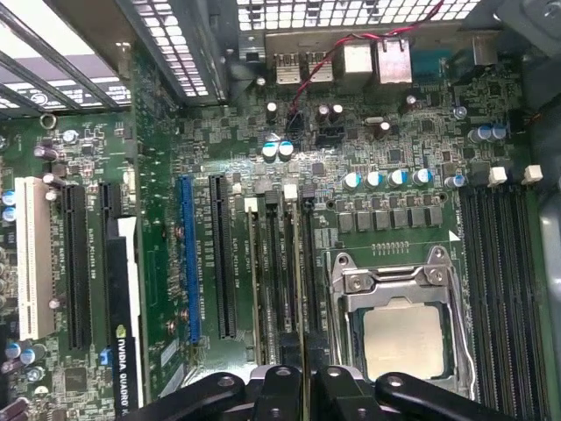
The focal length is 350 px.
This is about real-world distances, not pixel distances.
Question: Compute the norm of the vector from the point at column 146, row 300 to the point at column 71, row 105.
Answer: 13.0 centimetres

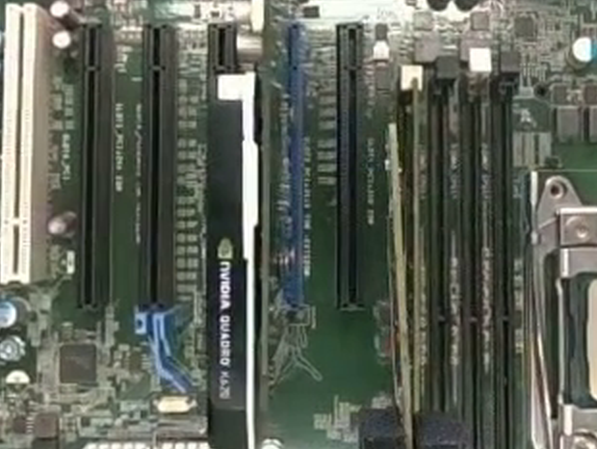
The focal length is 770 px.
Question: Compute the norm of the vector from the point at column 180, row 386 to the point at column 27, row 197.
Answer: 7.5 centimetres

